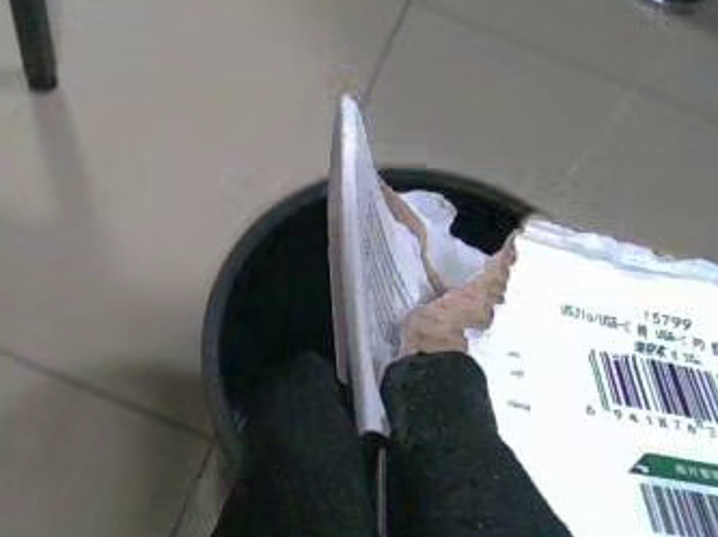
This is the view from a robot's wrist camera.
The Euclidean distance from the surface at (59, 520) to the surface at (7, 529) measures 3.7 cm.
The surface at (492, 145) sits 87.7 cm from the camera.
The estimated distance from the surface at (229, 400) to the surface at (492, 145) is 50.0 cm.
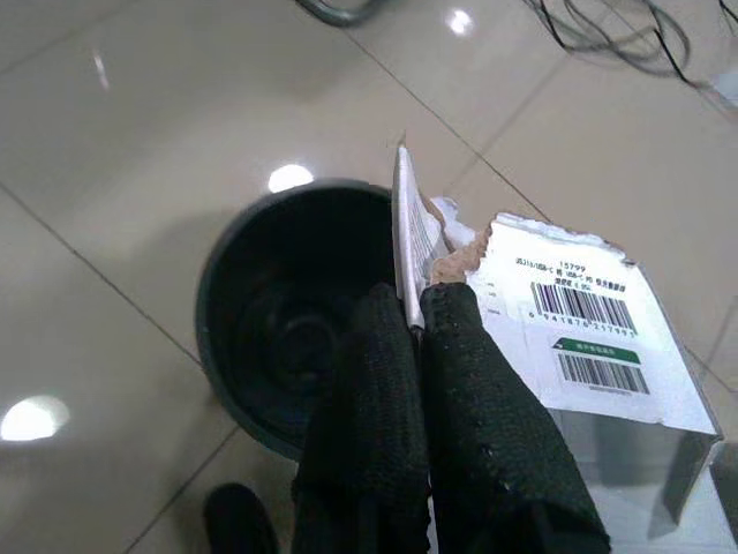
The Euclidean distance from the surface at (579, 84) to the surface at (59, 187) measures 91.1 cm.
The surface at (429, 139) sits 77.6 cm from the camera.
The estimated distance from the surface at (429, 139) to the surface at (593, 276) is 65.9 cm.
